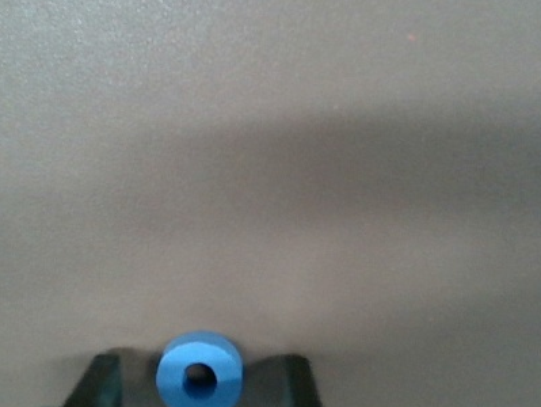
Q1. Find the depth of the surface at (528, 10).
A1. 0.135 m

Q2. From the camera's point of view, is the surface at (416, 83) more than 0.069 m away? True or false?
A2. true

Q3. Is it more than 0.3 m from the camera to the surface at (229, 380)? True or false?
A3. false

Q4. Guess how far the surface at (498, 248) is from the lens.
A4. 0.149 m

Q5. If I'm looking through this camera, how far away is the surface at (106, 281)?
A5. 0.151 m

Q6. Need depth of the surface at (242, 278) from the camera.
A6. 0.151 m

